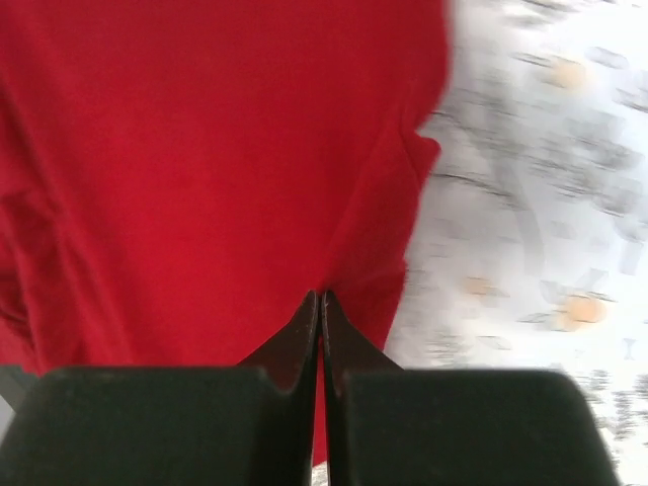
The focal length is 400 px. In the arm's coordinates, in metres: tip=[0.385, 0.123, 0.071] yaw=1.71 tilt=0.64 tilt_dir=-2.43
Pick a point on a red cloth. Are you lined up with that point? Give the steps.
Red cloth: at (213, 161)
Where the gripper would land if lowered straight down: (335, 282)
Gap right in the picture ≈ -0.082 m
Gap up in the picture ≈ 0.041 m
Picture right, in the arm's axes = (cos(yaw), sin(yaw)) = (cos(1.71), sin(1.71)) = (-0.139, 0.990)
Picture up, in the arm's axes = (-sin(yaw), cos(yaw)) = (-0.990, -0.139)
Move = gap right × picture right + gap up × picture up = -0.082 × (-0.139, 0.990) + 0.041 × (-0.990, -0.139) = (-0.029, -0.087) m
New position = tip + move = (0.385, 0.123) + (-0.029, -0.087) = (0.356, 0.036) m
Length of the move = √((-0.029)² + (-0.087)²) = 0.092 m
Lined up (within 0.02 m)? 0.092 ≥ 0.02, so no
